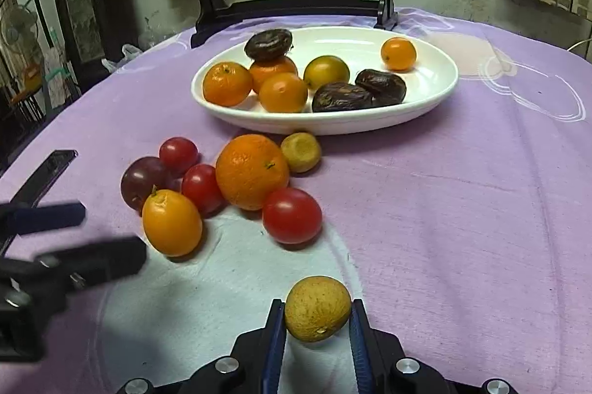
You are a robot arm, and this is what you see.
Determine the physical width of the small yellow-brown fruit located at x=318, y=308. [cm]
Roughly 2.5 cm.
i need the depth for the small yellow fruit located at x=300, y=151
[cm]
Roughly 18.5 cm.
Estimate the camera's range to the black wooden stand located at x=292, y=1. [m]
Roughly 0.418 m.
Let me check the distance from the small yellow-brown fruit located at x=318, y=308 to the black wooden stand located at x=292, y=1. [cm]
Roughly 53.7 cm.
